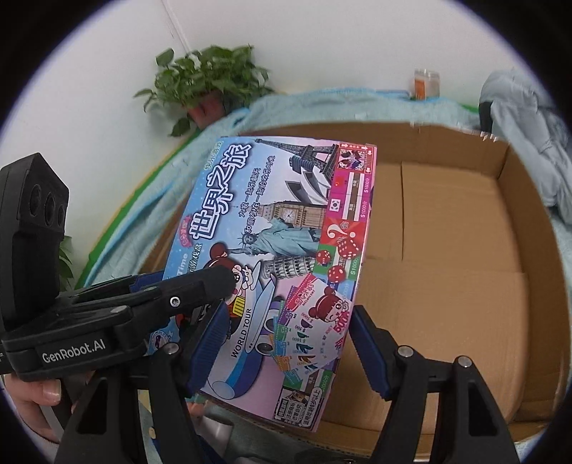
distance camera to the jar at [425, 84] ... 43 cm
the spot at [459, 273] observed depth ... 18 cm
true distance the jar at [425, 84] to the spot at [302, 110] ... 42 cm
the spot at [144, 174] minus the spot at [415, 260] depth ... 45 cm
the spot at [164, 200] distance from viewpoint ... 39 cm
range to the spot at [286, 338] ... 11 cm
